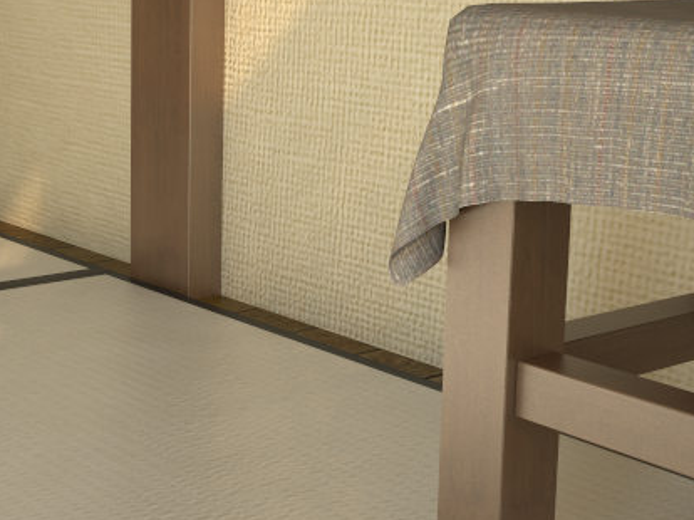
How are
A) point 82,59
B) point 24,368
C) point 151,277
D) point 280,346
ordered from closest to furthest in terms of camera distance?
1. point 24,368
2. point 280,346
3. point 151,277
4. point 82,59

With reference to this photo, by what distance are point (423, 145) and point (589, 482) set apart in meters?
0.67

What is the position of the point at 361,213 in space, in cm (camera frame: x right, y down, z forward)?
(2, -8, 242)

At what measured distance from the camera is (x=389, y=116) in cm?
235

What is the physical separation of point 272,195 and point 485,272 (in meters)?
1.29

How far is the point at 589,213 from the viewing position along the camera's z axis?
2077 mm

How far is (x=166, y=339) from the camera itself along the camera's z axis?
2.40 metres

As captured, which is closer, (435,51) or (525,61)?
(525,61)

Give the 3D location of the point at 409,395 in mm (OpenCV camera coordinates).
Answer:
(88, 193, 2162)

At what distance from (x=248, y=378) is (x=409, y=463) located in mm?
400

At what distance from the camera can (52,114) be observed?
10.2ft

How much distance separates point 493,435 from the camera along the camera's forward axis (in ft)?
4.44

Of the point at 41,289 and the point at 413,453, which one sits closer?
the point at 413,453

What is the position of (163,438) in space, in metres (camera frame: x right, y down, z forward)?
(-0.24, 0.23, 1.94)

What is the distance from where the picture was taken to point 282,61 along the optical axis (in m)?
2.52

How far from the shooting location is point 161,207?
8.91 feet

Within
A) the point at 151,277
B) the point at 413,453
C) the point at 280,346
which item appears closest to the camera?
the point at 413,453

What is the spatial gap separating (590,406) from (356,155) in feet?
3.89

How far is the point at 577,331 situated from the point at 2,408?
3.02ft

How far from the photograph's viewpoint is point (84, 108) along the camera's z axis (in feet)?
9.92

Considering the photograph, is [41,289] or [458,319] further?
[41,289]

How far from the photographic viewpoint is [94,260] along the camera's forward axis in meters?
2.98

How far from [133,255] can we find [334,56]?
63cm
